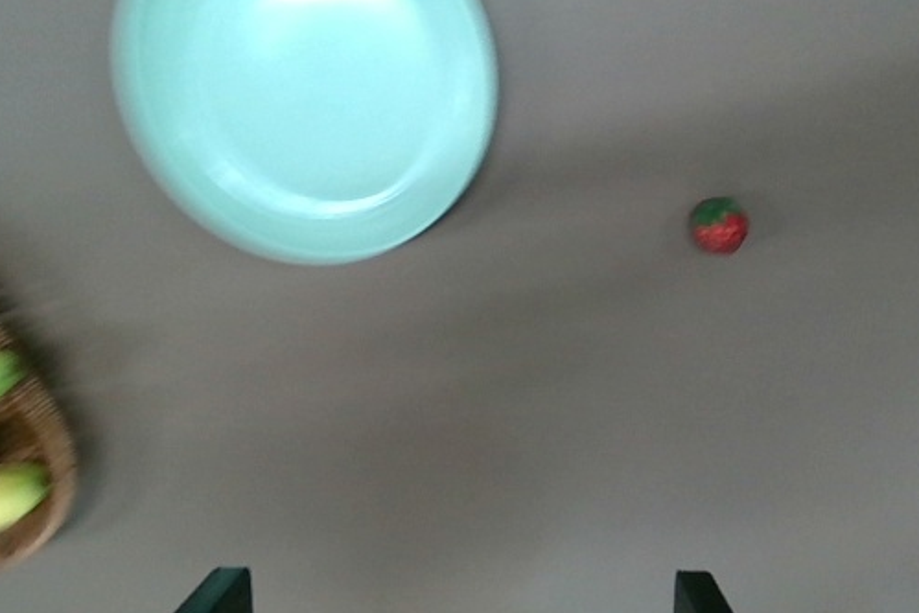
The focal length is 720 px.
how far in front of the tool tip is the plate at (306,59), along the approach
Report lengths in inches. Something like 9.8 inches.
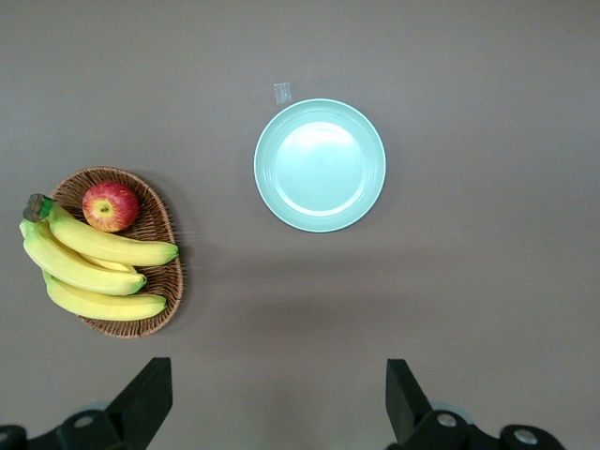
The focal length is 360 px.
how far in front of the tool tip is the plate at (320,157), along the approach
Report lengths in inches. Something like 16.1 inches.
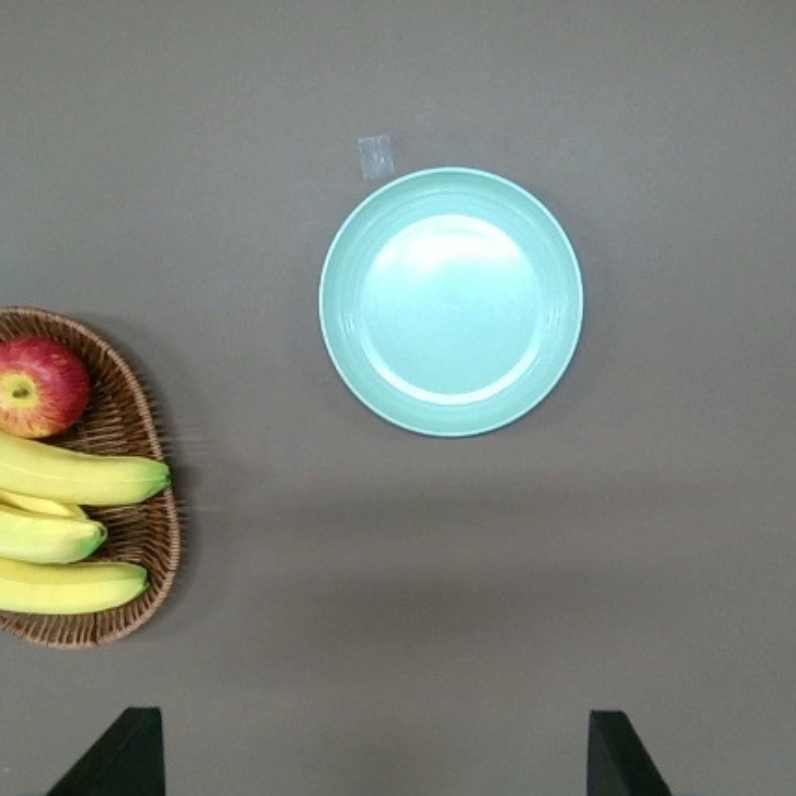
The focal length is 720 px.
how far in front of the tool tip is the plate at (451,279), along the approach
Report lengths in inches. Something like 15.9 inches.
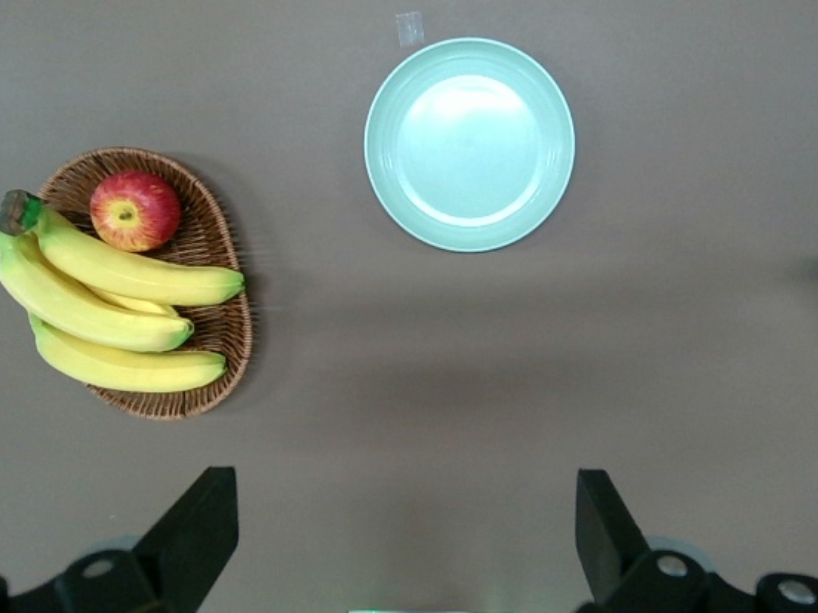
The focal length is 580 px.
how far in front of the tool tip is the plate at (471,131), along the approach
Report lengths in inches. Something like 16.0 inches.
